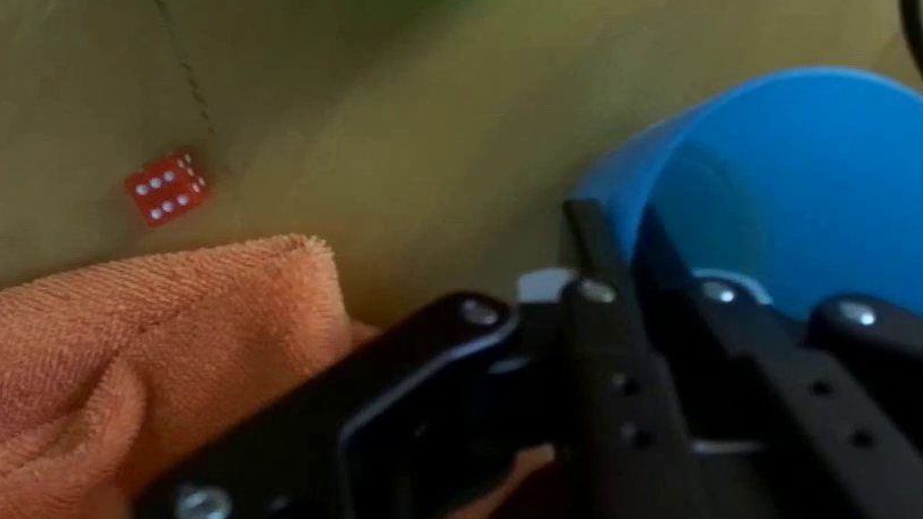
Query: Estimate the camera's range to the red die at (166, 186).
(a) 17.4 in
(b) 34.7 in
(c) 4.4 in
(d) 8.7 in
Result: (d) 8.7 in
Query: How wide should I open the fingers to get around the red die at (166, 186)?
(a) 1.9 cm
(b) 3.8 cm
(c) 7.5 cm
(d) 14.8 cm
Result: (a) 1.9 cm
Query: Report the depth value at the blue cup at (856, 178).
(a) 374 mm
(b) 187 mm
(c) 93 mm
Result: (b) 187 mm
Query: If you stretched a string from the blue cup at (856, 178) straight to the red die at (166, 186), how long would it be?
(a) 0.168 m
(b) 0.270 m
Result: (a) 0.168 m
